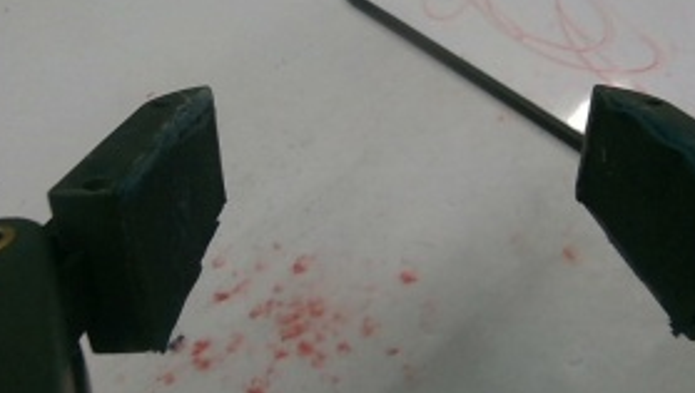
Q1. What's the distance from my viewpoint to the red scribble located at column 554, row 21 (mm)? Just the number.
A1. 196

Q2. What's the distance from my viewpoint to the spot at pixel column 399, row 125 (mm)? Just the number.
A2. 187

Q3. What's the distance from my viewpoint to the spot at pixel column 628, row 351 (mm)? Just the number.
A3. 133

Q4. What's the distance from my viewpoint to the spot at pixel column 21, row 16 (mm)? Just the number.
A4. 276

